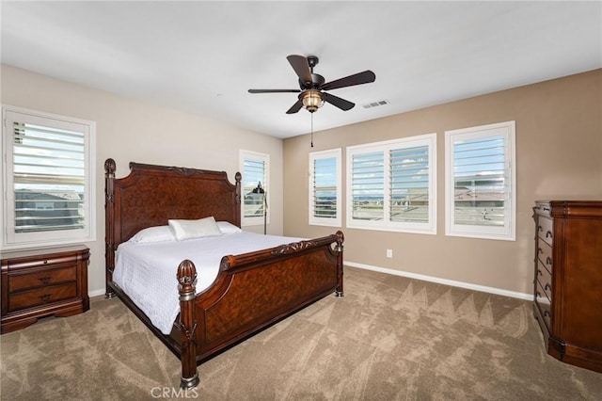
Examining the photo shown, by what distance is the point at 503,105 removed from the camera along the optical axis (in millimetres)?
3303

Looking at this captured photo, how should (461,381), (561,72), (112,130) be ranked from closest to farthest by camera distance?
(461,381) < (561,72) < (112,130)

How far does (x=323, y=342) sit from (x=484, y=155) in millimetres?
3134

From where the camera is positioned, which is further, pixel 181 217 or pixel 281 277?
pixel 181 217

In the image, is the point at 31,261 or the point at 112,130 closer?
the point at 31,261

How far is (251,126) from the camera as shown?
4.83 metres

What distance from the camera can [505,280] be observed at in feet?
10.8

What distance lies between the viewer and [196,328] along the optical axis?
71.6 inches

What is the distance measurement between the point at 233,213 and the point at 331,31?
10.9ft

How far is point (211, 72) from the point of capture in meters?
2.85

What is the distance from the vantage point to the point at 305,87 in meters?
2.37

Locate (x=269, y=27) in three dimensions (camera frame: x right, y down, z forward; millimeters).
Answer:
(-255, -1397, 2092)

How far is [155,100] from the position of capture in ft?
11.9

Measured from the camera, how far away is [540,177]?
10.1 ft

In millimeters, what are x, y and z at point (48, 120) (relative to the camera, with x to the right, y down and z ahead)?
(-2854, -898, 2920)

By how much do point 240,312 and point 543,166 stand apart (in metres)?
3.75

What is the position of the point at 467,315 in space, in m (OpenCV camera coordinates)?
(1.78, 1.23, 2.76)

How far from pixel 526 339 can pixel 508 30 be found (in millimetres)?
2661

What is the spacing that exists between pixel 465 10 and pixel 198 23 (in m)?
2.05

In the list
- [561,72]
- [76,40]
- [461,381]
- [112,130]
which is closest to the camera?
[461,381]

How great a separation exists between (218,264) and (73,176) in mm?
2409

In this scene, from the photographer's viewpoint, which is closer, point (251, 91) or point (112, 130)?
point (251, 91)

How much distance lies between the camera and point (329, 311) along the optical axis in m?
2.87
